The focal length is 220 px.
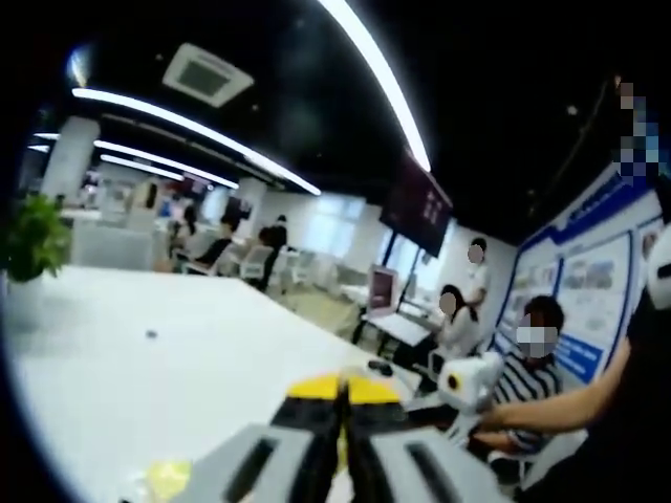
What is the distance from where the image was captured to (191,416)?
0.847ft

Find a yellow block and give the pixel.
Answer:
[168,479]

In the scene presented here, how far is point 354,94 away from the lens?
1.958 metres

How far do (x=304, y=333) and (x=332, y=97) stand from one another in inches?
107.85

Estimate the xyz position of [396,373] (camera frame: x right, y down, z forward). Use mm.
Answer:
(186, 357, 717)

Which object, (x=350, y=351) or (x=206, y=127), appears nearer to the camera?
(x=350, y=351)

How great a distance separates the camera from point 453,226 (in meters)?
4.065

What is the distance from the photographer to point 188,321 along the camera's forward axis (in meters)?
0.564

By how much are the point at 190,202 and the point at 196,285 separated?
242.9 cm

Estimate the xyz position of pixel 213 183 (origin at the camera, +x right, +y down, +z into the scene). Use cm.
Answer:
(-342.8, -234.7, 462.9)

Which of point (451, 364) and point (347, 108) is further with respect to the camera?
point (347, 108)

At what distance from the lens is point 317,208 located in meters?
5.293

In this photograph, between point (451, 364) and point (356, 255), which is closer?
point (451, 364)

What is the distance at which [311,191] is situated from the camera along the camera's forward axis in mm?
5379

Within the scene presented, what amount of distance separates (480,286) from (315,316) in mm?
2356

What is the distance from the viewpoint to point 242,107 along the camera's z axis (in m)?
2.419

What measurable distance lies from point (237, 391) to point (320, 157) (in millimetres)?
4431

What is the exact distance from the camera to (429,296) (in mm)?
4071
